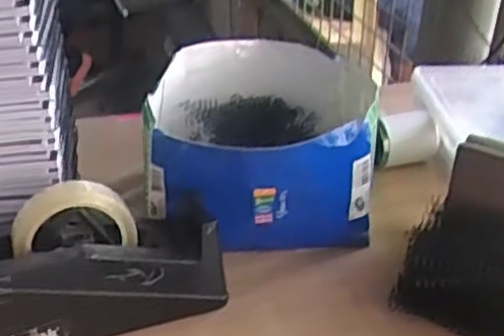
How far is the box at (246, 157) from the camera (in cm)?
71.4
